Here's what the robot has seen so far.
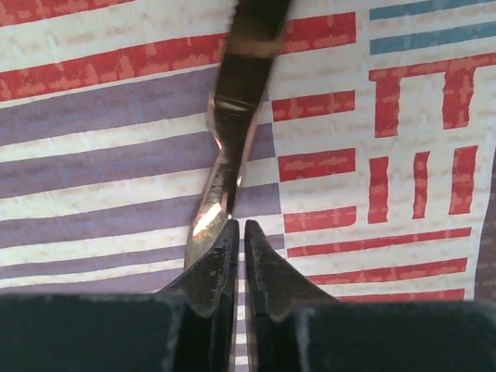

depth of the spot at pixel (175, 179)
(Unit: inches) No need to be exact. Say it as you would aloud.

six inches

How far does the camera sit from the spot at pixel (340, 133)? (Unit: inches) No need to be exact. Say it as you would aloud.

six inches

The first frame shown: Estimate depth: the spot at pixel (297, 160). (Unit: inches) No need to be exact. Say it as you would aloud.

six inches

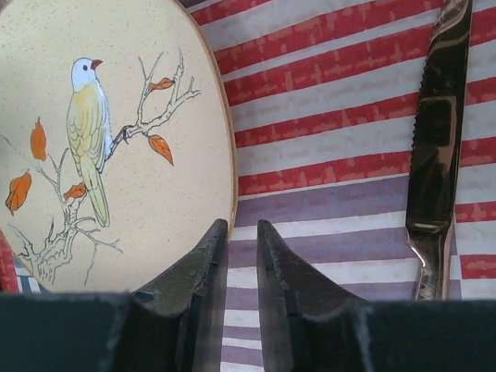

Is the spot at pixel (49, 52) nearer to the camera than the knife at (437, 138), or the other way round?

the knife at (437, 138)

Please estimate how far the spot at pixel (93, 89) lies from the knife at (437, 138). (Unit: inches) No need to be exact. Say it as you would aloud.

seven inches

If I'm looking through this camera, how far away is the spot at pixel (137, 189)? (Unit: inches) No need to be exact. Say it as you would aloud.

nine inches

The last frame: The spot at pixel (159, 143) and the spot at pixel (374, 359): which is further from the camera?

the spot at pixel (159, 143)

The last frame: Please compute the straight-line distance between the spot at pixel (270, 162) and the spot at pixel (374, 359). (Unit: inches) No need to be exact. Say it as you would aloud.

six inches

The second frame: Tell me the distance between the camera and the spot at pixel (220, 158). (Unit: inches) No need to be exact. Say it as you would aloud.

seven inches

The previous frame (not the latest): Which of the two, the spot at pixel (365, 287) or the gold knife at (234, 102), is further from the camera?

the spot at pixel (365, 287)

